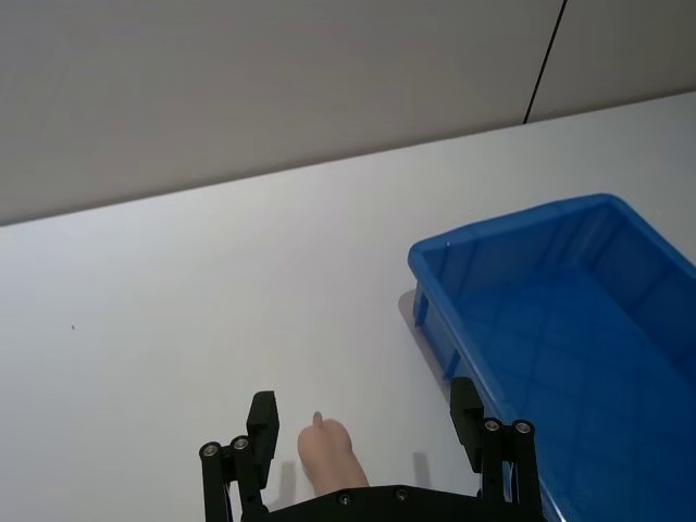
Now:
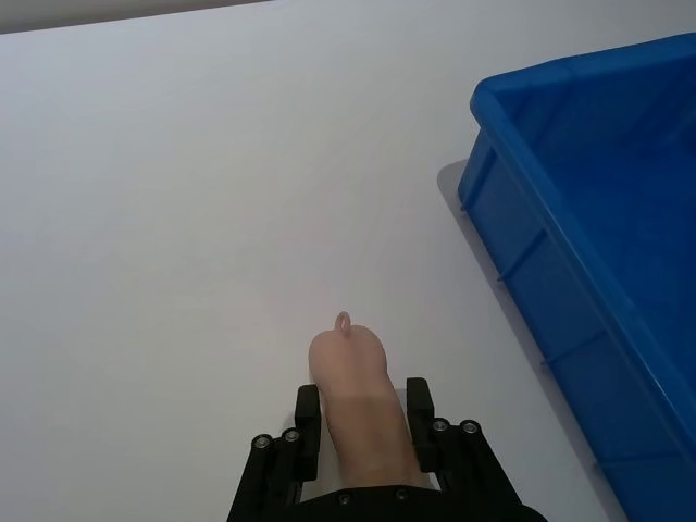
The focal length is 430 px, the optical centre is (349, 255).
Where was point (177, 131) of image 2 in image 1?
[208, 273]
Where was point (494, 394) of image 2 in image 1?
[441, 468]
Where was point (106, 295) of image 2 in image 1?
[157, 400]
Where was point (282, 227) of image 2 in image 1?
[284, 344]
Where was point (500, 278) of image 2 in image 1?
[445, 377]
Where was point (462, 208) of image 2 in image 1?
[416, 324]
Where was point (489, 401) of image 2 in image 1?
[437, 474]
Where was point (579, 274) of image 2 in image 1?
[473, 377]
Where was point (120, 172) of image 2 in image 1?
[167, 306]
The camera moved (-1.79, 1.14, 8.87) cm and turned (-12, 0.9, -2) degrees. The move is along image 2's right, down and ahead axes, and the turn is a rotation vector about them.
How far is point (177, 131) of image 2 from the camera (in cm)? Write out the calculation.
Match in image 1: (208, 273)
Lens distortion: small
Without the rotation = (208, 273) rotated by (12, -0.9, 2) degrees = (199, 177)
Parallax in y = 177 - 131 = 46 px
Pixels from centre = 177 - 255 = -78 px
Depth = (focal length * move down - pixels from centre * move ahead) / parallax = (430 * 1.14 - (-78) * 8.87) / 46 = (490.2 - (-691.86)) / 46 = 1182.06 / 46 = 25.7 cm
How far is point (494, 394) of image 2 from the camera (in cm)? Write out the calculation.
Match in image 1: (441, 468)
Lens distortion: small
Without the rotation = (441, 468) rotated by (12, -0.9, 2) degrees = (422, 367)
Parallax in x = 422 - 494 = -72 px
Pixels from centre = 422 - 349 = 73 px
Depth = (focal length * move right - pixels from centre * move ahead) / parallax = (430 * (-1.79) - 73 * 8.87) / (-72) = (-769.7 - 647.51) / (-72) = -1417.21 / (-72) = 19.7 cm
